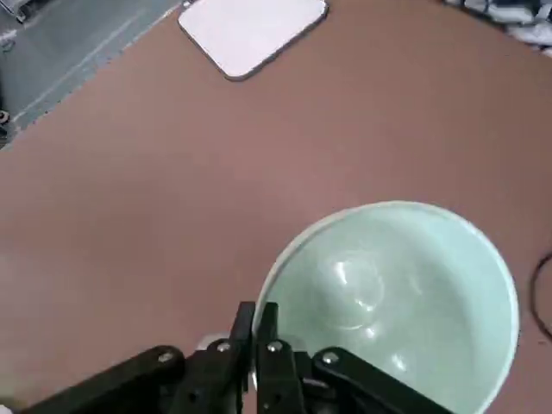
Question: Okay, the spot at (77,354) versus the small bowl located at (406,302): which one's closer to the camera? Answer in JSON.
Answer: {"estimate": "small bowl located at (406,302)"}

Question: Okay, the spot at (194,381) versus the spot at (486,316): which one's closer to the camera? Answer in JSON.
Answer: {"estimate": "spot at (194,381)"}

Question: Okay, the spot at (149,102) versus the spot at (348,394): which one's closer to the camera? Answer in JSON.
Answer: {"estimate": "spot at (348,394)"}

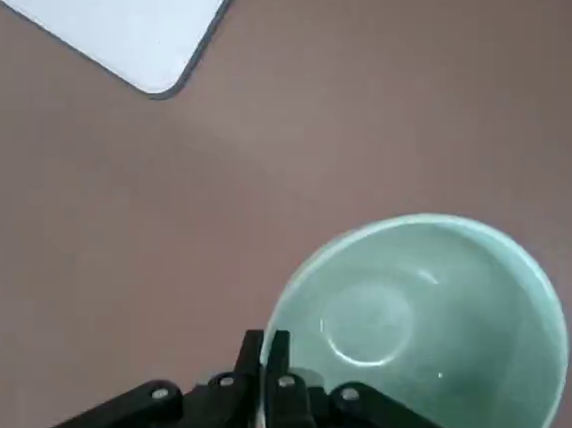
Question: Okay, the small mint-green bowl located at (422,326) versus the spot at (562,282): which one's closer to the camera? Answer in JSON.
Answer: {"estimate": "small mint-green bowl located at (422,326)"}

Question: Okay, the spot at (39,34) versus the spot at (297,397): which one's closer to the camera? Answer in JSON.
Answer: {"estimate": "spot at (297,397)"}

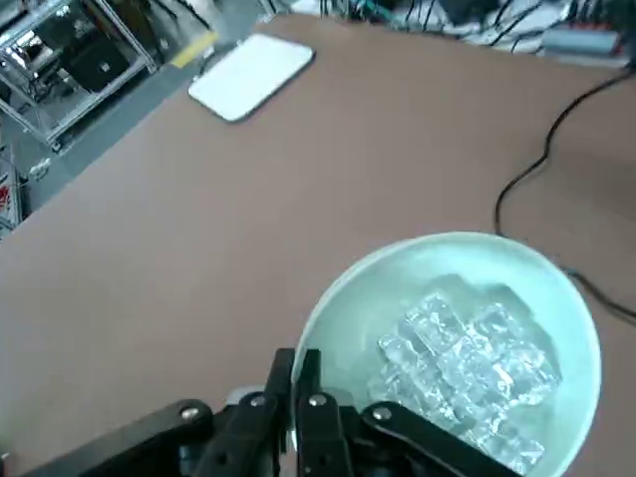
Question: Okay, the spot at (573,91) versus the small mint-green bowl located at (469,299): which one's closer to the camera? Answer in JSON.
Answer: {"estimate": "small mint-green bowl located at (469,299)"}

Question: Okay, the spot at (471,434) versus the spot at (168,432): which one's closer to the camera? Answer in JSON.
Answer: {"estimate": "spot at (168,432)"}

